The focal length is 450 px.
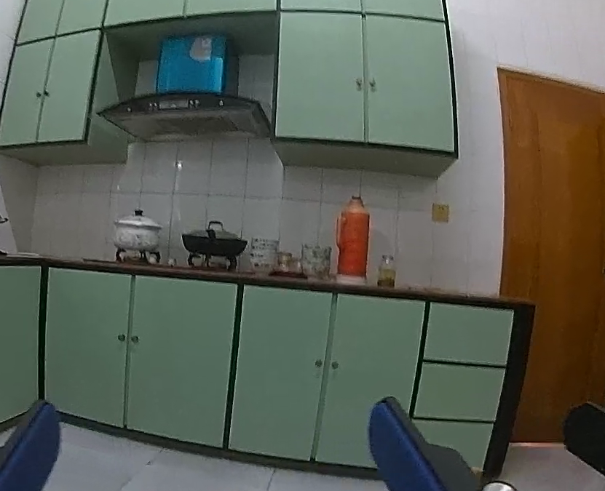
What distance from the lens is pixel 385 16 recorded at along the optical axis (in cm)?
180.2

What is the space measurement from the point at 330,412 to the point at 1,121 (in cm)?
220.0

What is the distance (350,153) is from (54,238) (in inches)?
67.93

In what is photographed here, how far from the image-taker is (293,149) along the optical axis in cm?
194.4

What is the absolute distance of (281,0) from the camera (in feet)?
6.049

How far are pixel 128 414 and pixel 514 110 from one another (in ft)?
8.017

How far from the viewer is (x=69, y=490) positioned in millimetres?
1185

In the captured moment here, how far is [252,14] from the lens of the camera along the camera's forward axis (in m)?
1.867

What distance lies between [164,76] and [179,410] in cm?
156.6

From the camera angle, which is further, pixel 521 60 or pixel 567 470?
pixel 521 60

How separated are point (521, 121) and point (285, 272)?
154.5 centimetres

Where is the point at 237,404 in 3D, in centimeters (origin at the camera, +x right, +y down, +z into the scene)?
(-24.4, 62.9, 167.9)

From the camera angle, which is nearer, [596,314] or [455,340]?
[455,340]

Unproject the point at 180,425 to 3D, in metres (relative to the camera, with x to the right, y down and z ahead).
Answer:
(-0.489, 0.744, 1.696)

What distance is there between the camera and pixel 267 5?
1.848 meters

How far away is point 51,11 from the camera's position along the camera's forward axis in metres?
1.961

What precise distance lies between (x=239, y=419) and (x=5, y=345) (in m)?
1.023

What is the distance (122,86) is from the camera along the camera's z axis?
2.187 meters

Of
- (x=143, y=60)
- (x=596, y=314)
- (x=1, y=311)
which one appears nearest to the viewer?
(x=1, y=311)

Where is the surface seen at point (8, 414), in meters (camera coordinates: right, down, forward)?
(-1.232, 0.721, 1.506)

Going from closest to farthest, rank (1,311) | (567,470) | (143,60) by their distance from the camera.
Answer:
(1,311), (567,470), (143,60)

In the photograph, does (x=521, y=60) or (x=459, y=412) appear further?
(x=521, y=60)

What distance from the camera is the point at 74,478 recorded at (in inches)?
50.22
